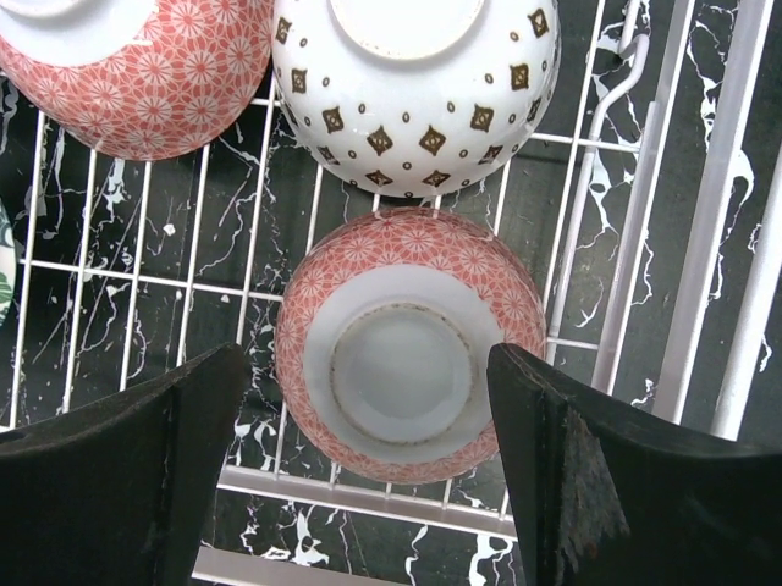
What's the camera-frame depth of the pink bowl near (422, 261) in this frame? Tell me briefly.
Approximately 163 mm.
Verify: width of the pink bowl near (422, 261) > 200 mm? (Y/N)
N.
